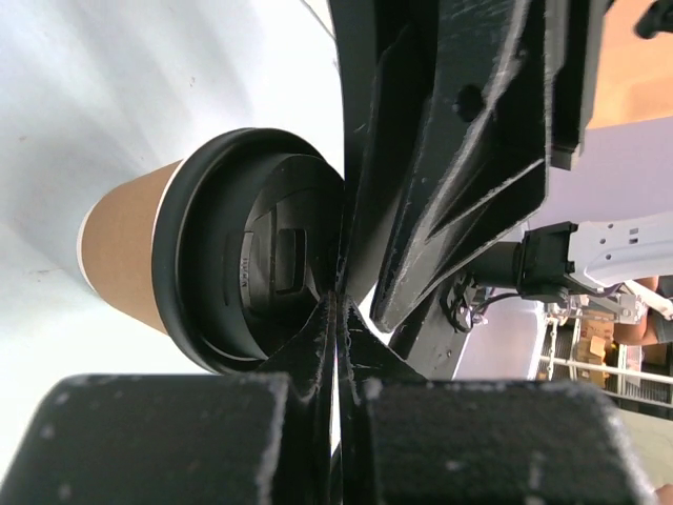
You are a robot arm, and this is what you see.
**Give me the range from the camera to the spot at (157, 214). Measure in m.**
Roughly 0.125 m.

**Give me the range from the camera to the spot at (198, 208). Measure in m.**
Roughly 0.123 m.

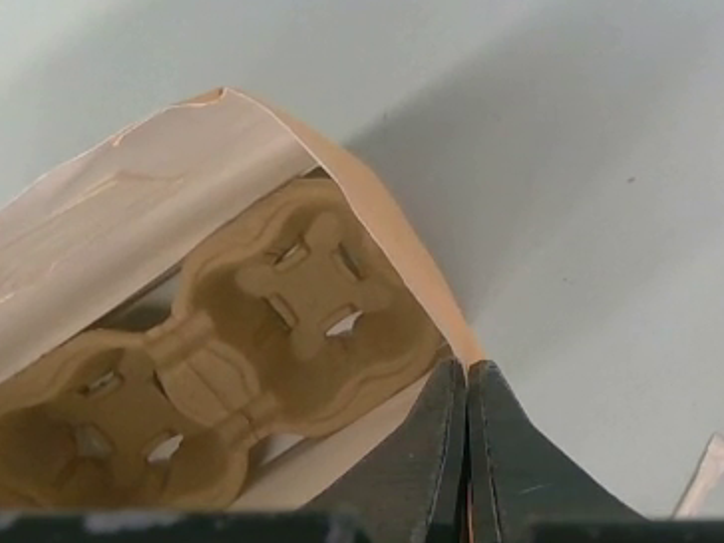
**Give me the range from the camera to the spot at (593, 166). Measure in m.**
Roughly 0.379 m.

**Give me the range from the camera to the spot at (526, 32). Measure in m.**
Roughly 0.374 m.

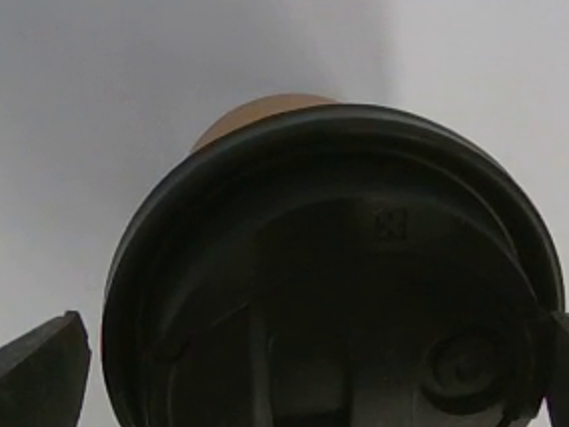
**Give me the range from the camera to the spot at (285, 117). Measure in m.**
Roughly 0.136 m.

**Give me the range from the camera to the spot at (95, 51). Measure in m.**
Roughly 0.214 m.

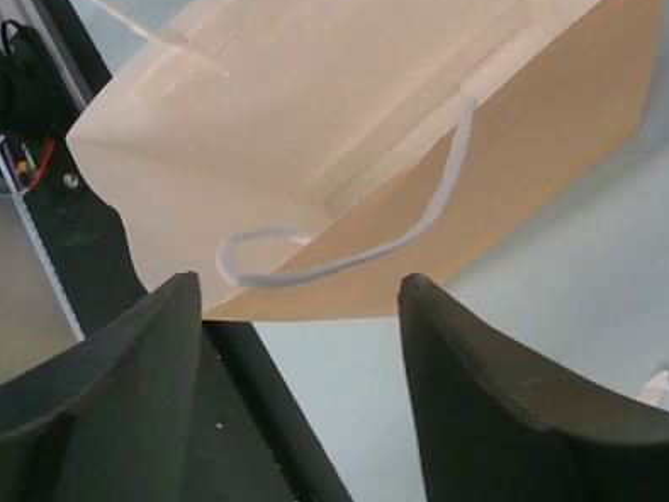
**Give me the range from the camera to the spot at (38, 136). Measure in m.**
Roughly 0.635 m.

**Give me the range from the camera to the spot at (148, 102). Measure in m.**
Roughly 0.305 m.

